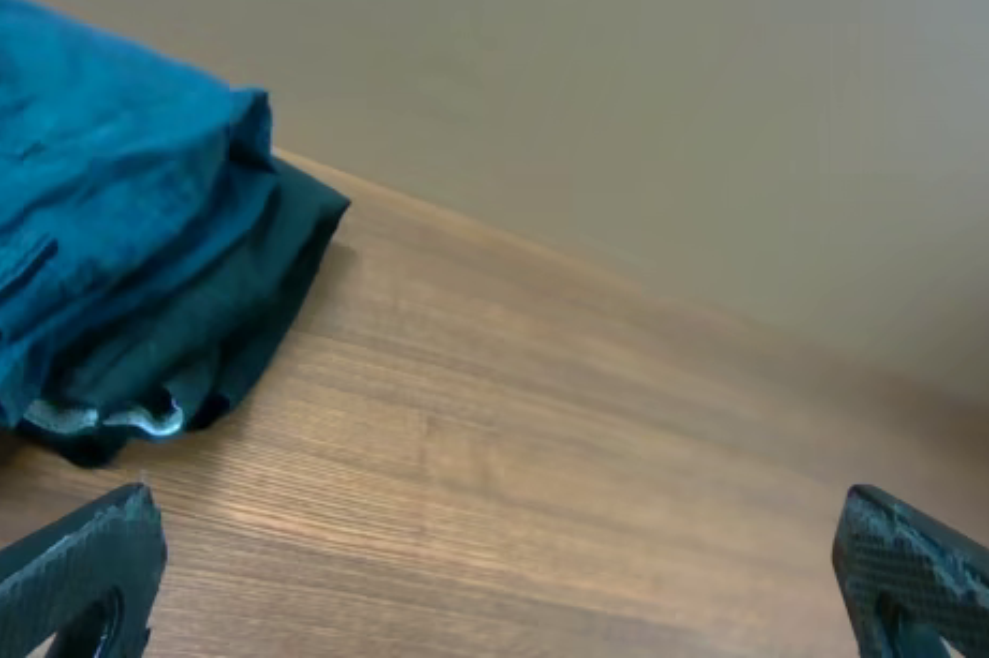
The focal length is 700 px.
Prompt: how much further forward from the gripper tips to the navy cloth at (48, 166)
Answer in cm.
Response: 18.2 cm

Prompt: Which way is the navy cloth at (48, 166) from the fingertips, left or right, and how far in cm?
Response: left: 17.3 cm

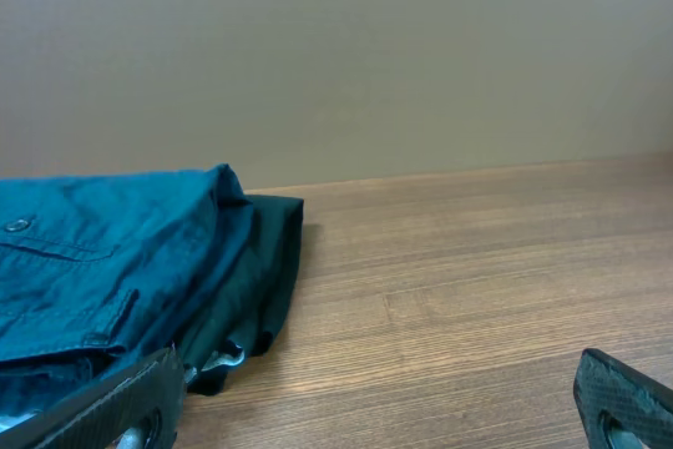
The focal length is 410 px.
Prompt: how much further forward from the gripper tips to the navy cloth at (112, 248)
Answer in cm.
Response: 18.1 cm

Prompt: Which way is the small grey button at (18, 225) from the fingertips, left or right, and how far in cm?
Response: left: 26.6 cm

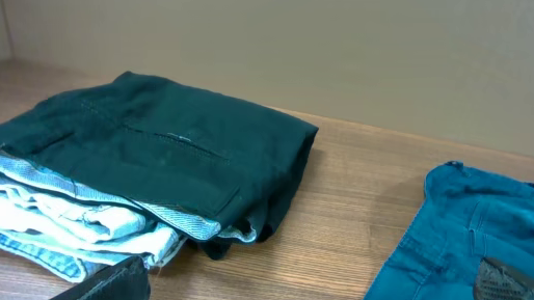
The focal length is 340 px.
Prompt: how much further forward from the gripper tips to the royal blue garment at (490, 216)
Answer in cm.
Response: 25.8 cm

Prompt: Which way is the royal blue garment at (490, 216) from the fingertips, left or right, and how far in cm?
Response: right: 21.2 cm

